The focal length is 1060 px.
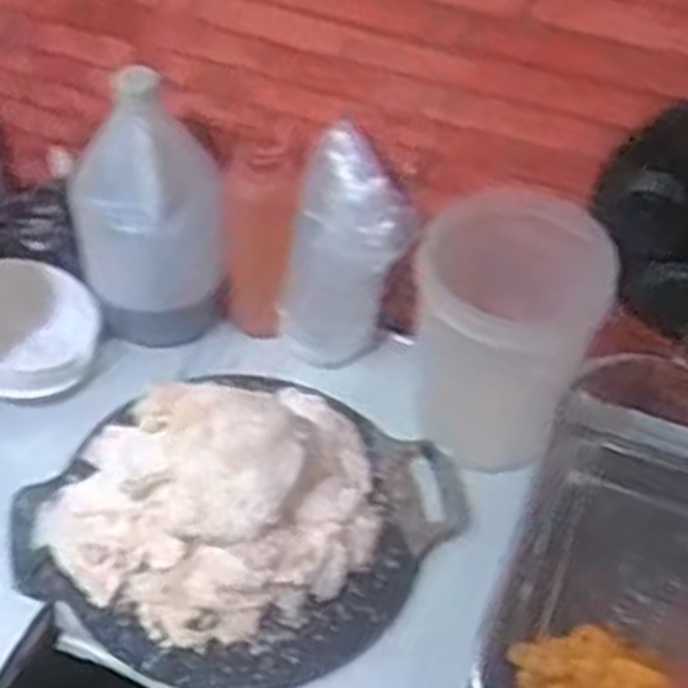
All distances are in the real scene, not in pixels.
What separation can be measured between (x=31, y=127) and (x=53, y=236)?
12.6 centimetres

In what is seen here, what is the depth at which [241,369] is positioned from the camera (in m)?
1.086

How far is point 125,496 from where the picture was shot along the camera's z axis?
89.5cm

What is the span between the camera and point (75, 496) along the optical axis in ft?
3.138

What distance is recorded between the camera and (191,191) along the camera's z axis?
1.004m

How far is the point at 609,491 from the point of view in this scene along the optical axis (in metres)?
0.949

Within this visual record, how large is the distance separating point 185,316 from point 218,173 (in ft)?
0.494

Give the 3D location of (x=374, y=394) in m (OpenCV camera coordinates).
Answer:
(0.033, 0.055, 1.167)

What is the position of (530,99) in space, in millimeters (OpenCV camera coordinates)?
(150, -199, 873)

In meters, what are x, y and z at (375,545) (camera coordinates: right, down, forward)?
(0.028, 0.179, 0.942)

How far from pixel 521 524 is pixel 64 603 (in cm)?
41.1

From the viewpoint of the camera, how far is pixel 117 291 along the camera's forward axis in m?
1.054

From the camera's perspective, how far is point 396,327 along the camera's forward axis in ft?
3.606

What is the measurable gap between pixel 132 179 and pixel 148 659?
42.3 centimetres

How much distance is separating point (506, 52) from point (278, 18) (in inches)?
8.17

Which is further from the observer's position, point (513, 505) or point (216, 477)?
point (513, 505)

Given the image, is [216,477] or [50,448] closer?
[216,477]

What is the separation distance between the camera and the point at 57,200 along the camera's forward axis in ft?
3.629

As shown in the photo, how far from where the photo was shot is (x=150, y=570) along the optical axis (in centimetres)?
90.4

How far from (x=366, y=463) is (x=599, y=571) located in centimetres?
22.7
